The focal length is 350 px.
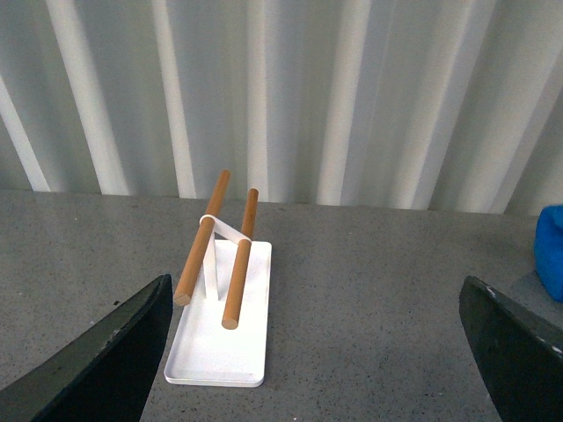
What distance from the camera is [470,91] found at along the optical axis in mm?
600

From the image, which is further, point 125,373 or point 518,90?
point 518,90

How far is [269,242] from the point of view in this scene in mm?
594

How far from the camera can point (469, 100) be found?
1.995ft

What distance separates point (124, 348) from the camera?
74mm

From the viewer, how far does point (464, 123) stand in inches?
24.90

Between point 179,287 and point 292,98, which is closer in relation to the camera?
point 179,287

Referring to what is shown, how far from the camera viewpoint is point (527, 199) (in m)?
0.709

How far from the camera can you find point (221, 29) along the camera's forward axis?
1.797 feet

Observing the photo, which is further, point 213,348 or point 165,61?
point 165,61

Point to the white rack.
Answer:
[220,352]

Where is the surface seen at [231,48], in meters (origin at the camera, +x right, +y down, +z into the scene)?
(-0.080, -0.270, 0.563)

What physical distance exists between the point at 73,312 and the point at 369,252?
1.440 ft

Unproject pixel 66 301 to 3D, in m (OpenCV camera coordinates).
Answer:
(-0.283, 0.112, 0.458)

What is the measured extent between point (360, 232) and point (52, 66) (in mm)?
604

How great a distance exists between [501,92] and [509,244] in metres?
0.266

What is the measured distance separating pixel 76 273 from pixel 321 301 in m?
0.352

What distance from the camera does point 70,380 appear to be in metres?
0.061
